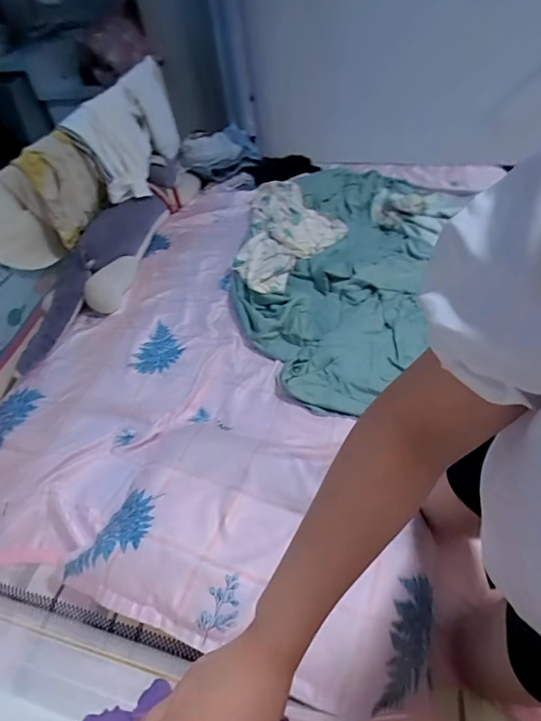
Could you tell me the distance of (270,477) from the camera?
95.2 cm

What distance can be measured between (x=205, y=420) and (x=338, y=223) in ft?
3.79

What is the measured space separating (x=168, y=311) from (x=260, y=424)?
623 millimetres

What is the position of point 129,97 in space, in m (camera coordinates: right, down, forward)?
(-0.697, -1.301, 2.059)

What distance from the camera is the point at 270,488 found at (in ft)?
3.04

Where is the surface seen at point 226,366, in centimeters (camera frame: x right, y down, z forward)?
(-13.4, 1.7, 128.4)

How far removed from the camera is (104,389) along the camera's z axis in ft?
4.11

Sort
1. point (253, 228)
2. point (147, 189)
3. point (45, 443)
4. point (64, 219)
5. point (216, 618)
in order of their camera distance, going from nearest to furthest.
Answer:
1. point (216, 618)
2. point (45, 443)
3. point (64, 219)
4. point (253, 228)
5. point (147, 189)

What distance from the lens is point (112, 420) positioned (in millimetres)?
1177

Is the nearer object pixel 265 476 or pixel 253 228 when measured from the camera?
pixel 265 476

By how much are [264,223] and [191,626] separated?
150.5 cm

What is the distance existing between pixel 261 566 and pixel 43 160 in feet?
4.81

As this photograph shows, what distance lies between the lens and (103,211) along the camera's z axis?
174.4 cm

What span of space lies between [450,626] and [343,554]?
69.9 centimetres

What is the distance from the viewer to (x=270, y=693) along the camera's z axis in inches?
11.98

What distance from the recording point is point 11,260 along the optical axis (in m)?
1.33

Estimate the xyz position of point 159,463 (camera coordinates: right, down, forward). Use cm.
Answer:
(-25.8, 24.1, 97.4)

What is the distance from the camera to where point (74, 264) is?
156.1 cm

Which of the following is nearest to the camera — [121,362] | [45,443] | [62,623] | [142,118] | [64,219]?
[62,623]

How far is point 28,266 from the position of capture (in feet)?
4.59

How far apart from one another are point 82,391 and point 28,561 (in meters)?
0.49

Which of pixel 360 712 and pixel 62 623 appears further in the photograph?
pixel 62 623

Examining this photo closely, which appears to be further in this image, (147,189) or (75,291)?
(147,189)
